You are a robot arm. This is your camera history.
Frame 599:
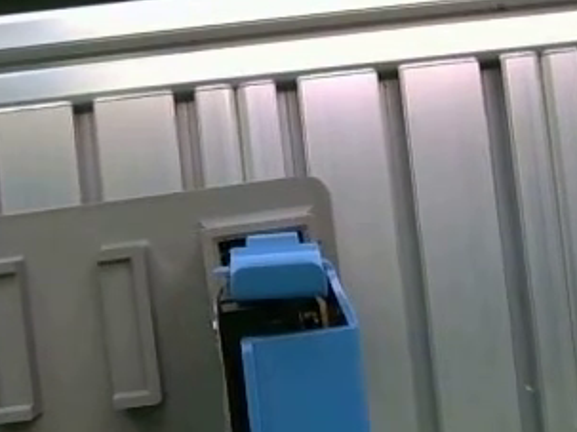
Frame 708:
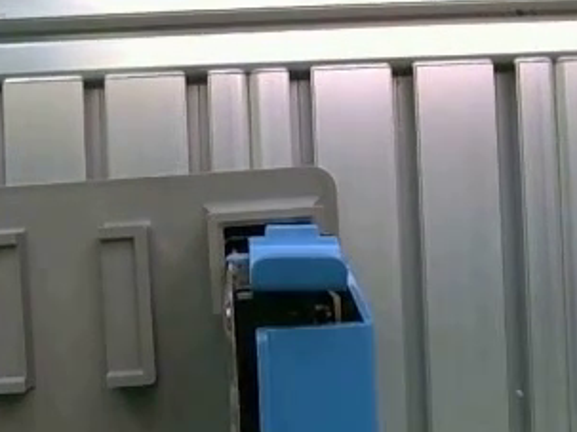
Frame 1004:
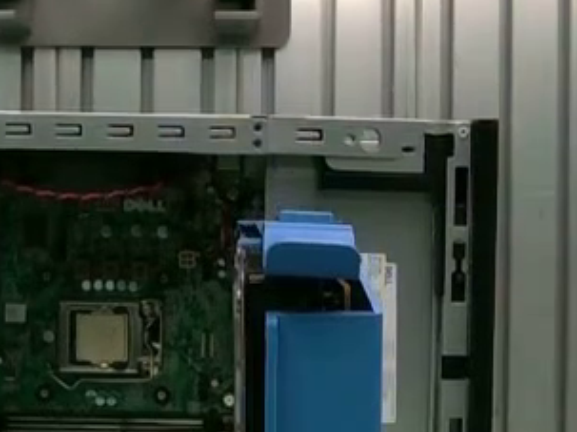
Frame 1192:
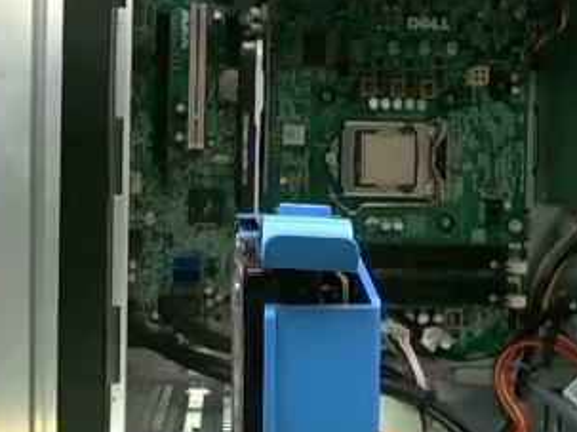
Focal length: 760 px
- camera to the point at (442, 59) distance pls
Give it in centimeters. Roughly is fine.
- 46 centimetres
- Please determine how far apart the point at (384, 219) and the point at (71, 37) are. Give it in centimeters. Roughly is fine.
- 23 centimetres
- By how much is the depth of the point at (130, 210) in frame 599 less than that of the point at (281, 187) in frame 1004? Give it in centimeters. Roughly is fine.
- 6 centimetres
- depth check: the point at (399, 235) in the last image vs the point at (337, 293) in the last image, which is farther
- the point at (399, 235) in the last image
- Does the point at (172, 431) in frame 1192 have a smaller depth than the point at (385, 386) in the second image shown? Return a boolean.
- false
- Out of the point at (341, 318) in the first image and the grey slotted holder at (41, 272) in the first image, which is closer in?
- the point at (341, 318) in the first image
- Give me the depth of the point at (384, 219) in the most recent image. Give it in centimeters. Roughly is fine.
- 46 centimetres
